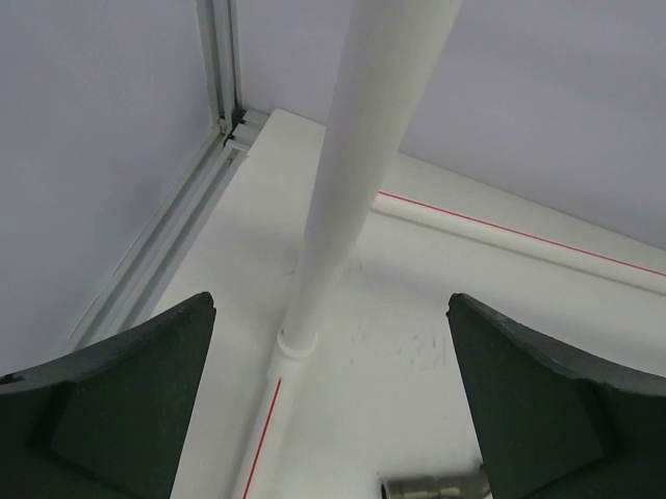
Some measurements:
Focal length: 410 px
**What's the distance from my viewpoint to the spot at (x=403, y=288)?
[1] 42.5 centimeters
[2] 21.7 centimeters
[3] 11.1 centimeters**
[1] 42.5 centimeters

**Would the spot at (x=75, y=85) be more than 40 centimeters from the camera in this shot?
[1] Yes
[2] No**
[2] No

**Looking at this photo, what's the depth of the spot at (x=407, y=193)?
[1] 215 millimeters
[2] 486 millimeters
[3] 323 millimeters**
[2] 486 millimeters

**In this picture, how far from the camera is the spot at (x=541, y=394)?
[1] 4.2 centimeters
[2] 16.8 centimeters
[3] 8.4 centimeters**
[3] 8.4 centimeters

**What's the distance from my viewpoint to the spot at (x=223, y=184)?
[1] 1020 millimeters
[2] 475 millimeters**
[2] 475 millimeters

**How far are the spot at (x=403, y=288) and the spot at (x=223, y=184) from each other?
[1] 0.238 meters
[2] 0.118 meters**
[1] 0.238 meters

